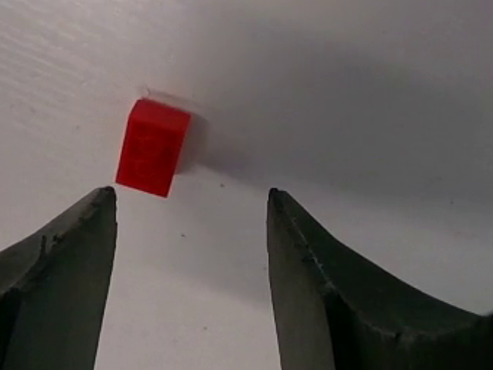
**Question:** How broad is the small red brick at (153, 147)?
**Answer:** 16 mm

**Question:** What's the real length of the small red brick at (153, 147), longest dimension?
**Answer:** 26 mm

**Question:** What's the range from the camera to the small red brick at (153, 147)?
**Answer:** 160 mm

